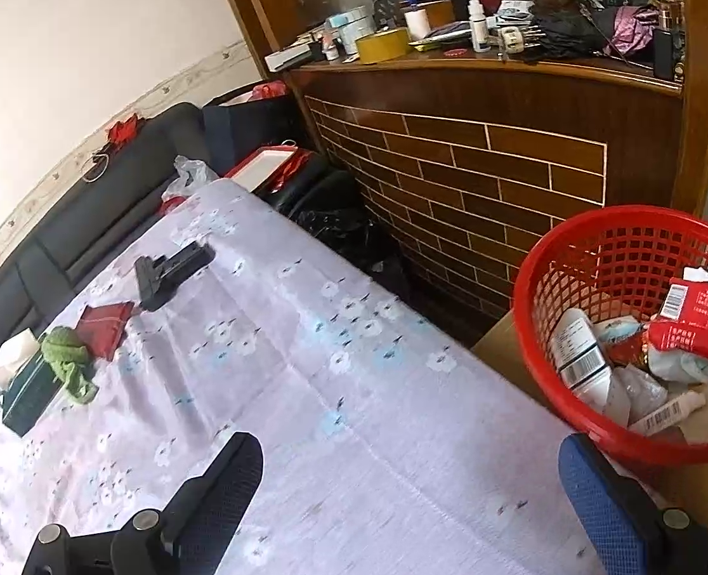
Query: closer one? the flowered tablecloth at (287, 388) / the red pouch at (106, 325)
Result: The flowered tablecloth
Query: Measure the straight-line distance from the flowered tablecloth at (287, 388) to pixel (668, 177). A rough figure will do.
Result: Roughly 52 cm
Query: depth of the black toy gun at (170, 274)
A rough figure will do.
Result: Roughly 47 cm
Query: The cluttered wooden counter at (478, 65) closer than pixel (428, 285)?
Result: Yes
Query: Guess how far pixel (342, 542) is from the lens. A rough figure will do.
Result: Roughly 19 cm
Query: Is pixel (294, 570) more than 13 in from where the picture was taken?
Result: No
